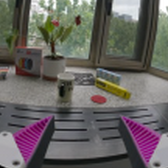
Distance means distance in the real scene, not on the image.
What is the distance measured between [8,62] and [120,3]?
49.04 inches

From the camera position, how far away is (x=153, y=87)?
102.1 cm

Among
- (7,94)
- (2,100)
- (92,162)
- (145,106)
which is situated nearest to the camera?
(92,162)

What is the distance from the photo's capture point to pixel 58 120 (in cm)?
56.7

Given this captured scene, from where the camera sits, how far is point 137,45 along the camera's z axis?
4.435 feet

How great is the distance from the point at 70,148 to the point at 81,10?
1157 millimetres

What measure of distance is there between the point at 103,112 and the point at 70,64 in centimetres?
77.0

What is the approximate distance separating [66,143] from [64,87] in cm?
29.1

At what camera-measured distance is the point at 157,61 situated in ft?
4.49

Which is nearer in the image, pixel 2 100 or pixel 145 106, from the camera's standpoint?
pixel 2 100

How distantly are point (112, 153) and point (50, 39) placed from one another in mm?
811

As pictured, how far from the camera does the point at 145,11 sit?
3.875 feet

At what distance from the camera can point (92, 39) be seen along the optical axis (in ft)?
4.14

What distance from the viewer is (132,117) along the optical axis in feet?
2.08

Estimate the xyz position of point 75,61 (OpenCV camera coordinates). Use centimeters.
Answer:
(-8.4, -21.8, 131.1)

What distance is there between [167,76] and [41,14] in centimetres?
143.4

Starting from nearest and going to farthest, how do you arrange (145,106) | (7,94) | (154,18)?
1. (7,94)
2. (145,106)
3. (154,18)

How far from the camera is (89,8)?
45.12 inches

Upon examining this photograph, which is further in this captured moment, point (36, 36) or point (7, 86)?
point (36, 36)

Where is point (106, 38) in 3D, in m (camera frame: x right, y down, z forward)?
(0.207, -0.417, 1.185)

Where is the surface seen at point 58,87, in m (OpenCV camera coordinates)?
(-0.128, 0.021, 0.673)

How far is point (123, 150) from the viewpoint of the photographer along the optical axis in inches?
17.25
